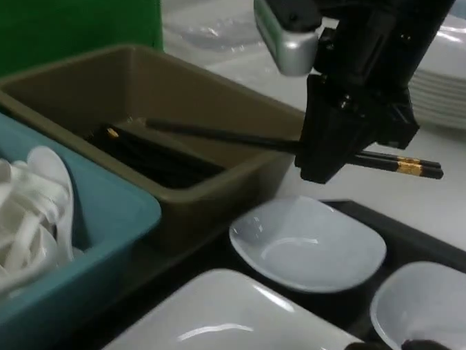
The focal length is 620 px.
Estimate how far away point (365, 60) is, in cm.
41.2
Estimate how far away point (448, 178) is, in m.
0.751
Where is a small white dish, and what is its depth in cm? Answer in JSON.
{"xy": [312, 249], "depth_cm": 59.8}
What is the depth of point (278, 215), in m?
0.617
